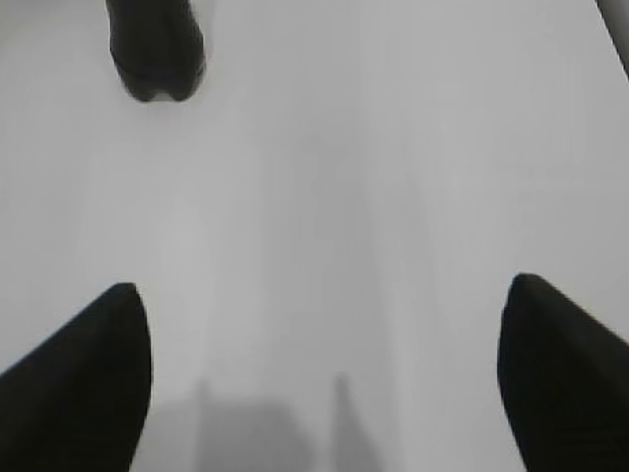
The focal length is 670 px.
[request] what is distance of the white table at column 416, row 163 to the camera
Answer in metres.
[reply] 0.44 metres
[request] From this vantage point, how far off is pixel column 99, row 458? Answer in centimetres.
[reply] 10 centimetres
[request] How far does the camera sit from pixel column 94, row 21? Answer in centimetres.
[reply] 50 centimetres
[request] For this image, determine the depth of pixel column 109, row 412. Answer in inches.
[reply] 4 inches
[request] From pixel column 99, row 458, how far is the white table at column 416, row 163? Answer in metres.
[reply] 0.36 metres
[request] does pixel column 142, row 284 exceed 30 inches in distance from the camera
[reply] no
